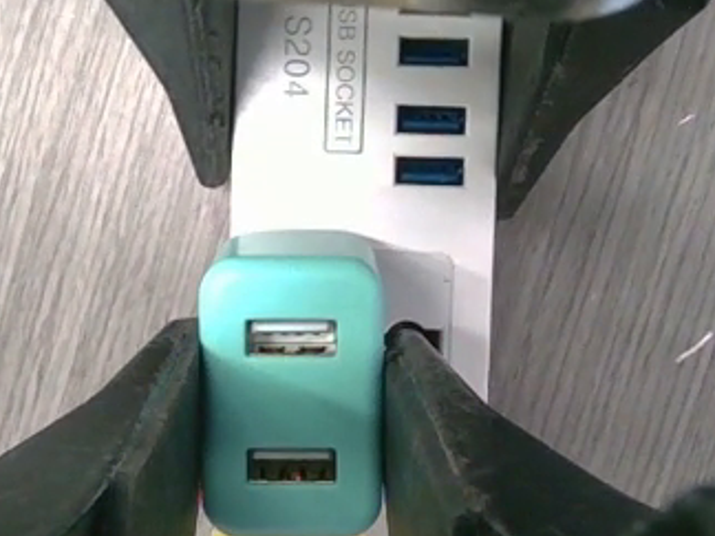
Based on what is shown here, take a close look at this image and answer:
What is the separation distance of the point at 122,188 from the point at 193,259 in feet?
0.071

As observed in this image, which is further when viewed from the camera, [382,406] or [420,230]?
[420,230]

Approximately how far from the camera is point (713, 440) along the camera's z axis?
0.694 feet

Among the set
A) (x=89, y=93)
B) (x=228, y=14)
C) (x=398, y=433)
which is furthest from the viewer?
(x=89, y=93)

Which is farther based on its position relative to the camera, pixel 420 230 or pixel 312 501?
pixel 420 230

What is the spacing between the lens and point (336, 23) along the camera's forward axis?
170mm

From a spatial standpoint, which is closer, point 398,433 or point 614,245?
point 398,433

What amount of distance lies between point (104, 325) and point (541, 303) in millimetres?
95

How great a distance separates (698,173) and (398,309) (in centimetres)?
7.7

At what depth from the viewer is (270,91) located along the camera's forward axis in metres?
0.171

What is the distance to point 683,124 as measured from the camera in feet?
0.670

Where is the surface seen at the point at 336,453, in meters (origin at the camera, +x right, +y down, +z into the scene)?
(-0.003, 0.025, 0.132)

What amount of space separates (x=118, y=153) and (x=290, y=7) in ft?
0.189

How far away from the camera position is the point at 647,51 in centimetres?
14.2

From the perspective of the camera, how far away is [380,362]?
0.440 feet

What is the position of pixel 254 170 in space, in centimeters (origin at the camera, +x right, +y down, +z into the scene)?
(-1.9, -1.8, 17.2)

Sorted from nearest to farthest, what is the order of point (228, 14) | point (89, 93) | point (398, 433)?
point (398, 433) < point (228, 14) < point (89, 93)

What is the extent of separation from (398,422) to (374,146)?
6.4cm

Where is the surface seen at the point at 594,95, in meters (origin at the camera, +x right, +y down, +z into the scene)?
(0.038, -0.028, 0.154)

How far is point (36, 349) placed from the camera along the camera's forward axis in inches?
8.24

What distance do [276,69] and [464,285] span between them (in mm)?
52

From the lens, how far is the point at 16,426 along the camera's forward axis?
211 mm

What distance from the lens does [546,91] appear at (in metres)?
0.152
